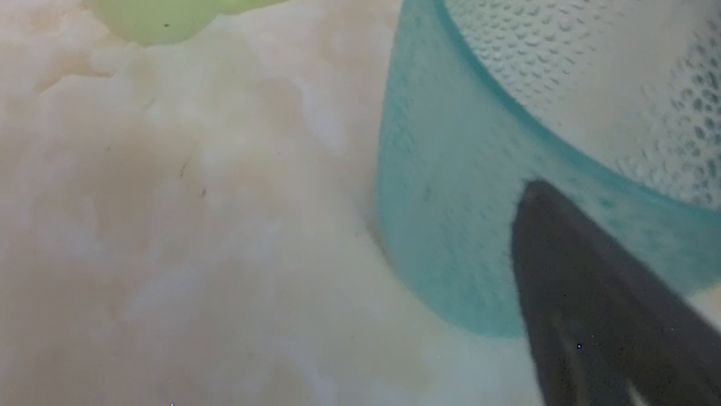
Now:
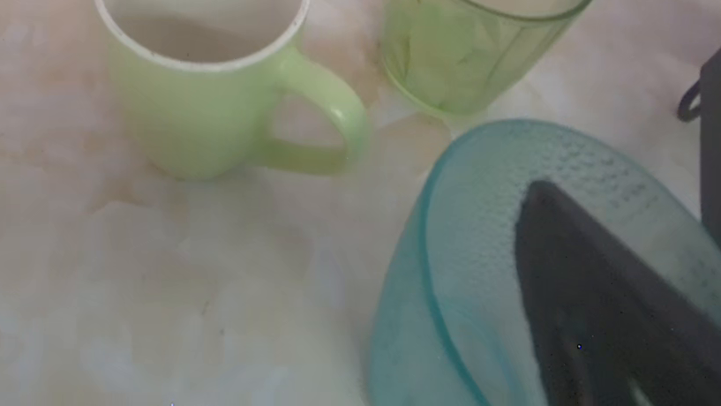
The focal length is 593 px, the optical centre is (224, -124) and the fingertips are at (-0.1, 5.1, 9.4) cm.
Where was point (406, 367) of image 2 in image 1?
[422, 145]
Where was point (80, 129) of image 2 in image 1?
[27, 8]
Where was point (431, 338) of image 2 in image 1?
[457, 71]
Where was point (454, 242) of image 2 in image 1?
out of view
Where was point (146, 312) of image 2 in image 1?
[112, 183]
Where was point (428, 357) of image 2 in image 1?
[452, 94]
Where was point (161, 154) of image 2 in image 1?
[117, 10]
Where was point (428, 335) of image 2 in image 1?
[451, 70]
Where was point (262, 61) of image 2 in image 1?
out of view
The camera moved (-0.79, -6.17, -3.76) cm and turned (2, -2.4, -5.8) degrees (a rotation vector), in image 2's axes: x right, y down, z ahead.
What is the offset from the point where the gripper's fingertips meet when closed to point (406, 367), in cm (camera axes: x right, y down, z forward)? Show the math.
Same point in image 1: (422, 145)
Lens distortion: small, but non-square pixels can throw off triangulation
Depth ≈ 16.0 cm
Right of the camera ≈ 5.0 cm
Down from the camera ≈ 12.4 cm
Offset = (right, down, depth) - fingertips = (5.0, 12.4, 16.0) - (-0.1, 5.1, 9.4) = (5.1, 7.3, 6.6) cm
Would the fingertips close on that exact spot? no
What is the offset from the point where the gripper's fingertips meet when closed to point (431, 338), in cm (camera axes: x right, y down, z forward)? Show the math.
Same point in image 1: (457, 71)
Lens distortion: small, but non-square pixels can throw off triangulation
Depth ≈ 13.9 cm
Right of the camera ≈ 4.9 cm
Down from the camera ≈ 10.2 cm
Offset = (right, down, depth) - fingertips = (4.9, 10.2, 13.9) - (-0.1, 5.1, 9.4) = (5.0, 5.1, 4.5) cm
Would the fingertips close on that exact spot? no
